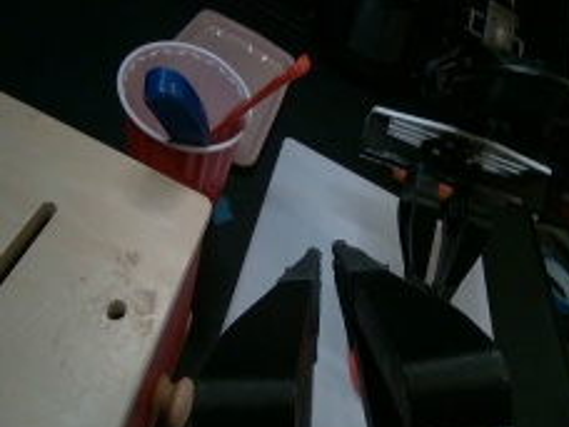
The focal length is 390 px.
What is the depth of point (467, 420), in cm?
7.1
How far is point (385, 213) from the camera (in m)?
0.450
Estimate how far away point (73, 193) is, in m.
0.206
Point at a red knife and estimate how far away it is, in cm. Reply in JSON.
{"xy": [275, 86], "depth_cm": 24.6}
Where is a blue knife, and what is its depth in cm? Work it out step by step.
Position in the image: (178, 101)
Endpoints: (153, 70), (203, 145)
Size in pixels = √((203 − 153)² + (145 − 70)²) = 90 px
True size ≈ 5.4 cm
Depth = focal length × true size / size in pixels = 390 × 5.4 / 90 = 23.4 cm
